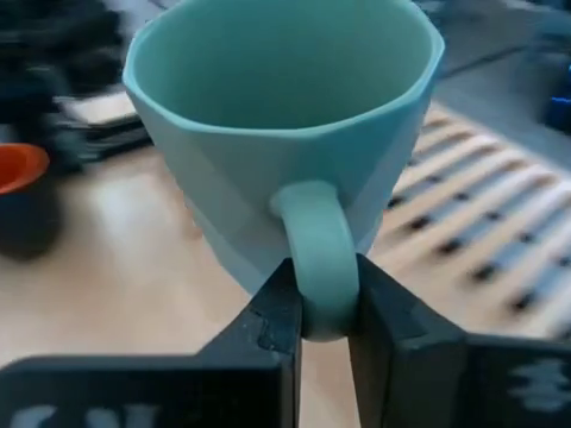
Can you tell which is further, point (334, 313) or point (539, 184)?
point (539, 184)

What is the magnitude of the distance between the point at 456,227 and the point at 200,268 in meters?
0.28

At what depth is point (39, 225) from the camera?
0.41 meters

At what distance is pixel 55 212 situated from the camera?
42.5 cm

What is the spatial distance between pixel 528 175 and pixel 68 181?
1.858 feet

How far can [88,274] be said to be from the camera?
43.1 centimetres

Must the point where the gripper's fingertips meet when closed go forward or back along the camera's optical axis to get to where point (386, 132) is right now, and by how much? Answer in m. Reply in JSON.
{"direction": "back", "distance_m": 0.019}

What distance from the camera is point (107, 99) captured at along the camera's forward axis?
0.71 metres

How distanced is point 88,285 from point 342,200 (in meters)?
0.40

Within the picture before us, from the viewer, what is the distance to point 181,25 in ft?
0.41

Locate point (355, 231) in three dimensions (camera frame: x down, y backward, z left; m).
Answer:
(0.005, -0.113, -0.020)

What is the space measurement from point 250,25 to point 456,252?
0.24m

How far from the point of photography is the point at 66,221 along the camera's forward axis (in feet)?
1.59

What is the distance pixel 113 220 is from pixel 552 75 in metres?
3.51

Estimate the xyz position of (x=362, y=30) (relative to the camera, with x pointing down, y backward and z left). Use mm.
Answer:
(-63, -132, -26)

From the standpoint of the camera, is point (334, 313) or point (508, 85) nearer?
point (334, 313)

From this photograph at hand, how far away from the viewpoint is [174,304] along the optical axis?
1.350 ft

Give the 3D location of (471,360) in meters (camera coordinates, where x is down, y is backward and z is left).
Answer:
(0.017, -0.045, -0.021)

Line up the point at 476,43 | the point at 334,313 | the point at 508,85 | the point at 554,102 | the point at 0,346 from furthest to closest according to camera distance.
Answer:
the point at 476,43
the point at 508,85
the point at 554,102
the point at 0,346
the point at 334,313

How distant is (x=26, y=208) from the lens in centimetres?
38.7

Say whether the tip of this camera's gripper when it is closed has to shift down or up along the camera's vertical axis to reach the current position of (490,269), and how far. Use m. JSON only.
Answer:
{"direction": "down", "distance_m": 0.024}

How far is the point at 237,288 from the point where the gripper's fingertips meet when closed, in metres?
0.34

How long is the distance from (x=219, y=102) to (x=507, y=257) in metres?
0.27

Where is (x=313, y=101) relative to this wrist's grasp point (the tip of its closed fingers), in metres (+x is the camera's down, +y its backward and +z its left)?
(-0.063, -0.046, -0.003)

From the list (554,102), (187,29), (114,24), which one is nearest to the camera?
(187,29)

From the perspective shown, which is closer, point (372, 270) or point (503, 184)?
point (372, 270)

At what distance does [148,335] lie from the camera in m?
0.38
